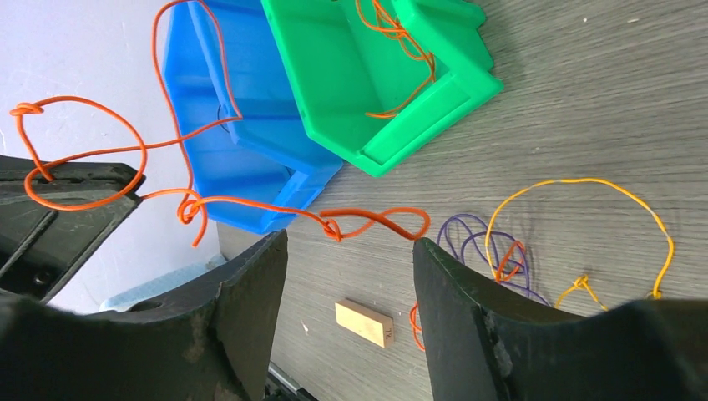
Q: The blue bin at (240, 173): move left or right to align with the gripper?
A: right
Q: To widen the gripper's gap from the wooden block at (370, 323), is a move to the left or to the right needed?
A: left
Q: Answer up or down. In the frame, which way is the green plastic bin at (355, 75) from the blue bin at (240, 173)?
A: up
Q: To bring the green plastic bin at (355, 75) to the blue bin at (240, 173), is the motion to the right or to the left in the image?
A: left
Q: In this photo, which way must the green plastic bin at (355, 75) travel vertically to reach the wooden block at (370, 323): up or down?
A: down
